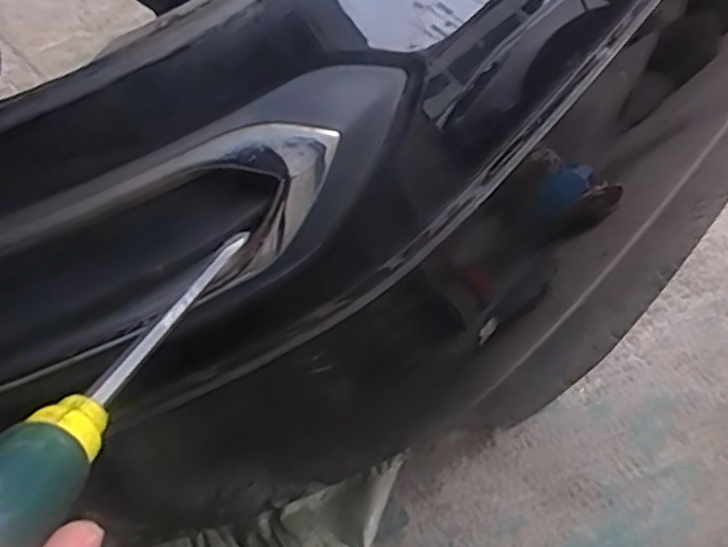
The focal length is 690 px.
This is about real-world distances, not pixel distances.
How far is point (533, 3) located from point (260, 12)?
33.05 inches

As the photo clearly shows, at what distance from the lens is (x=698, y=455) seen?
2.252 ft

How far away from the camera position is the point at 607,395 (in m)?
0.73

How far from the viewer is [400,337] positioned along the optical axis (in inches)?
23.85

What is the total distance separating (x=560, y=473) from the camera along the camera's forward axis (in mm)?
704

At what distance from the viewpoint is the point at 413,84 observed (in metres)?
0.38

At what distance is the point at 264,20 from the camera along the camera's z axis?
0.34m

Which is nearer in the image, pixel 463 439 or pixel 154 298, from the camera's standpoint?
pixel 154 298

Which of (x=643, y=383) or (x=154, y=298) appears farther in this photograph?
(x=643, y=383)

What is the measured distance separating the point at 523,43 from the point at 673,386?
0.61m

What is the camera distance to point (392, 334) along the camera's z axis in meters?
0.60

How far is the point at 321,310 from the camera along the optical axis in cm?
40.4

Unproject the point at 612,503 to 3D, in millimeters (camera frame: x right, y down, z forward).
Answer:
(253, 232, 677)

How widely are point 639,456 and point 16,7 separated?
1.12 m

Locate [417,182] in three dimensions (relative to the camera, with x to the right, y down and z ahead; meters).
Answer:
(0.045, -0.073, 0.548)

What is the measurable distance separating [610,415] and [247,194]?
20.18 inches

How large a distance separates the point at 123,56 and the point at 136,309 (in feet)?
0.41

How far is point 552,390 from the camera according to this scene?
745mm

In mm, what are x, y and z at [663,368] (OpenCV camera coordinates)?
(339, 108, 740)

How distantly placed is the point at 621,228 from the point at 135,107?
2.301ft
